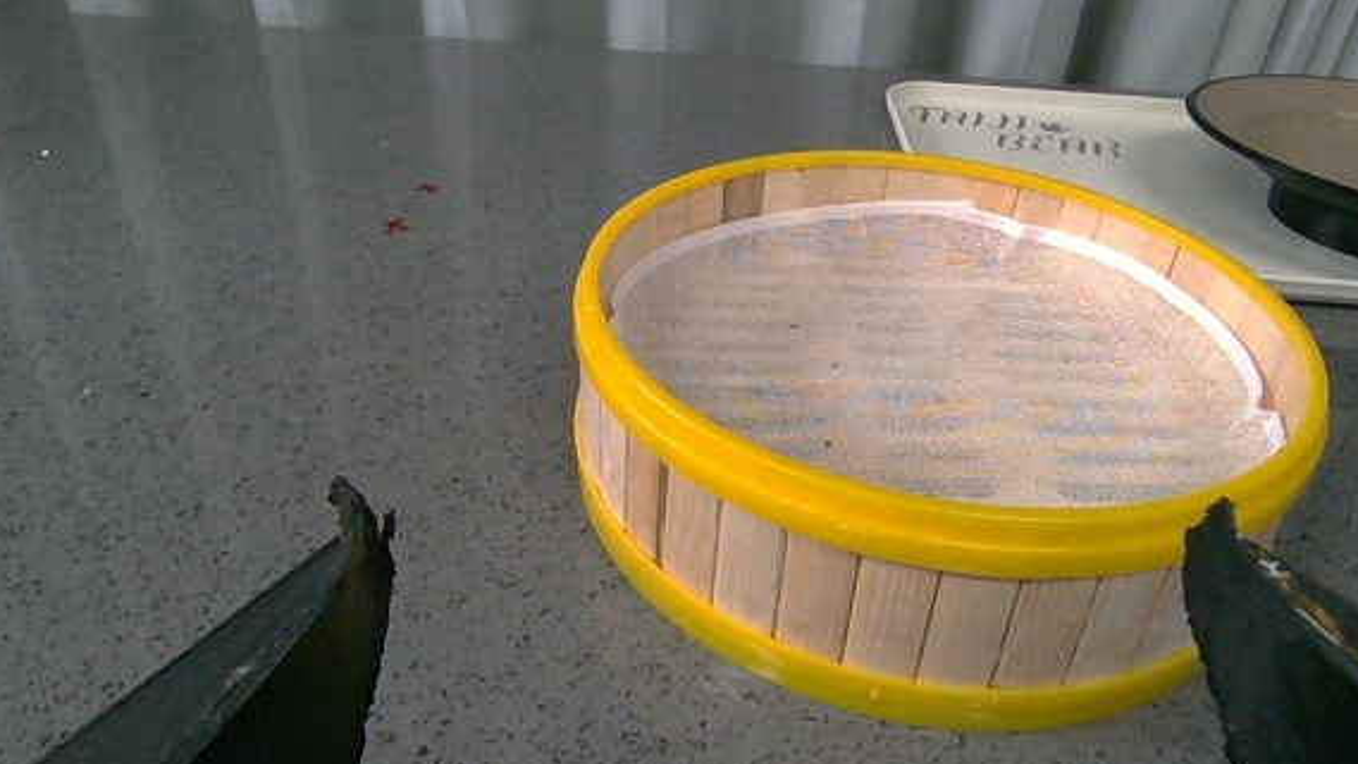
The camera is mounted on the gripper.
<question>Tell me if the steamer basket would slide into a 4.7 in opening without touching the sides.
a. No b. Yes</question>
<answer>a</answer>
